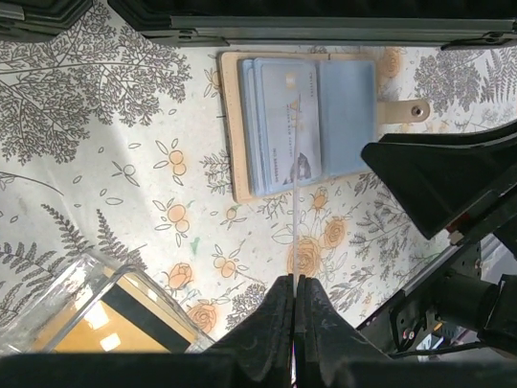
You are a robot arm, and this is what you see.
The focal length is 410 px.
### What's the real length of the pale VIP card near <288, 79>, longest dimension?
3.4in

